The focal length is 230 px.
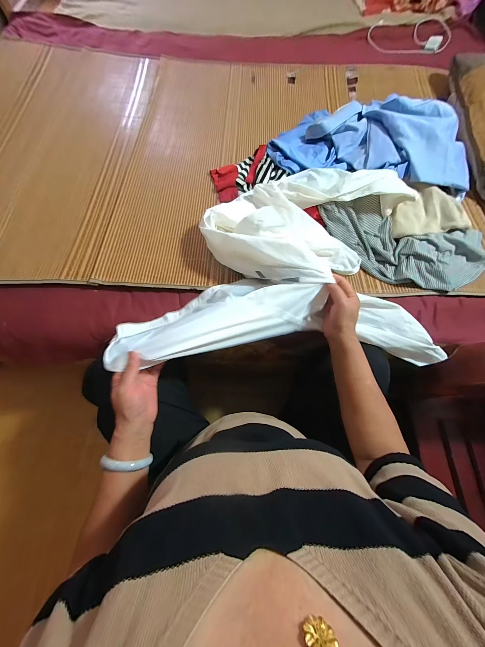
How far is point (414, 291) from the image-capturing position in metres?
0.525

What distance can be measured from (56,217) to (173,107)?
543mm

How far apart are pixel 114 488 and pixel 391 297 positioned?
634 mm

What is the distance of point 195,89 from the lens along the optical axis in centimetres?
79.5

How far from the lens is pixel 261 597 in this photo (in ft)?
0.520

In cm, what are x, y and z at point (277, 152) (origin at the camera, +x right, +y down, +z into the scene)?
(9.5, -46.9, 64.0)

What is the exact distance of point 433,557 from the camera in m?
0.188

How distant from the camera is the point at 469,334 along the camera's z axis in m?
0.508

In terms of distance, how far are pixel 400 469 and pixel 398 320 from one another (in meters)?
0.280

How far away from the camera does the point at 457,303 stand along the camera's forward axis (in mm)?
520

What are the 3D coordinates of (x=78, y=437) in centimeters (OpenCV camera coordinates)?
(-65.5, 45.5, 93.0)

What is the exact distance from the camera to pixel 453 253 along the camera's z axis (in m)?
0.557

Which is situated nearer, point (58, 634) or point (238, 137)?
point (58, 634)

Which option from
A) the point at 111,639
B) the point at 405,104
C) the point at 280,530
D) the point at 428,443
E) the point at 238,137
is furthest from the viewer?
the point at 238,137

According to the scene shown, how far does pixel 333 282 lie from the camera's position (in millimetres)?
446

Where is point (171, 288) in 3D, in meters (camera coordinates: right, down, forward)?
(-0.157, -0.078, 0.518)

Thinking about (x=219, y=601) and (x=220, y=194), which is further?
(x=220, y=194)

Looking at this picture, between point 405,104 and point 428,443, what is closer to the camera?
point 428,443

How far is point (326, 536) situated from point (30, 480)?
109.8 centimetres

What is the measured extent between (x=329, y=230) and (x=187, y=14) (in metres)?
1.336

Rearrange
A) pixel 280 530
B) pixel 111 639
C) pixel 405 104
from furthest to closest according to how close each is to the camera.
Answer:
pixel 405 104 > pixel 280 530 > pixel 111 639

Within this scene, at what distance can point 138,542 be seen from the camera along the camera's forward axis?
201mm

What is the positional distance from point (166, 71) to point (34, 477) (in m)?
1.510
